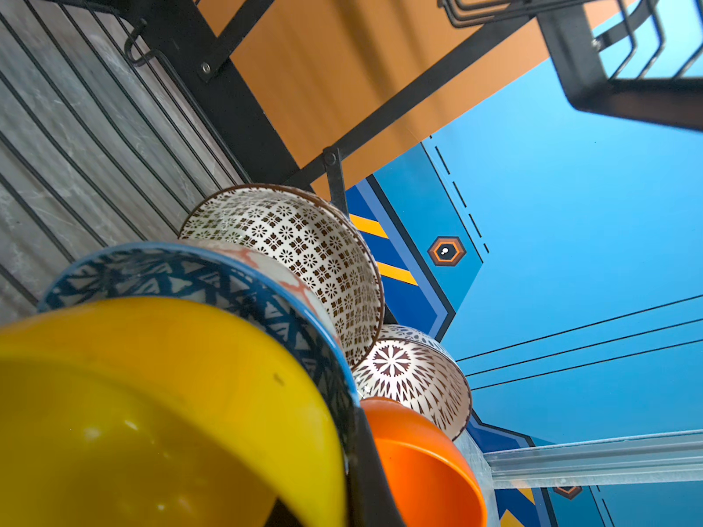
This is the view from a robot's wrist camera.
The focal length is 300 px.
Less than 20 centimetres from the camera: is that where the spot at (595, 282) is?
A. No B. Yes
A.
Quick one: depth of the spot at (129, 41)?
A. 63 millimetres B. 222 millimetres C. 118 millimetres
B.
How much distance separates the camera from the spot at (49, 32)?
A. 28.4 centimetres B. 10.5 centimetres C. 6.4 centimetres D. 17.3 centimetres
D.
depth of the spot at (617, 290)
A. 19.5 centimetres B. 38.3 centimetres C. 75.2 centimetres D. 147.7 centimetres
B.
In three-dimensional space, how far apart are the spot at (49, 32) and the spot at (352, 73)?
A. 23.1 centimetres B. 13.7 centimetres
A.
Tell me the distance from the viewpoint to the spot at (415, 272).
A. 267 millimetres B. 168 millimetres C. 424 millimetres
C.
